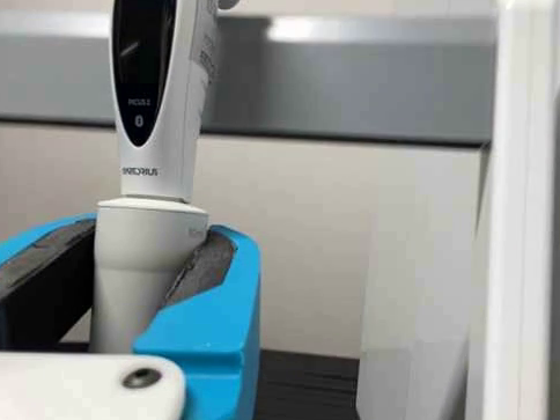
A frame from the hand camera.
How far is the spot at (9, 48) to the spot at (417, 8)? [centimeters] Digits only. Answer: 30.5
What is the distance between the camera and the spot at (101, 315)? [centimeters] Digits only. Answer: 11.9
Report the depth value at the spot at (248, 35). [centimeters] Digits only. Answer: 20.6
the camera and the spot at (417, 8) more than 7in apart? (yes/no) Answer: yes
